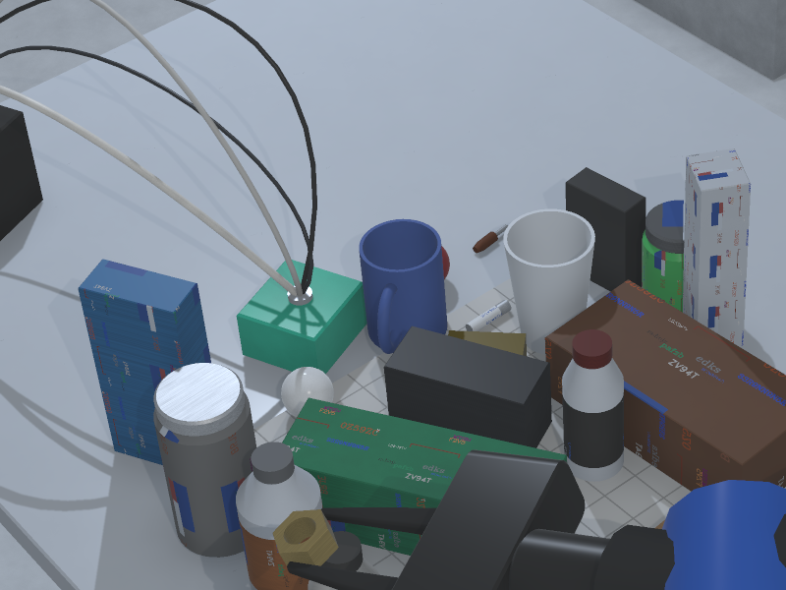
farther from camera (the box at 684,391 vs the nut at 302,530):
the box
farther from camera (the jar at 204,453 vs the battery at 488,317):
the battery
farther from camera (the point at 368,93 vs the point at 147,373):
the point at 368,93
farther from camera (the point at 680,553 vs the point at 587,334):
the point at 587,334
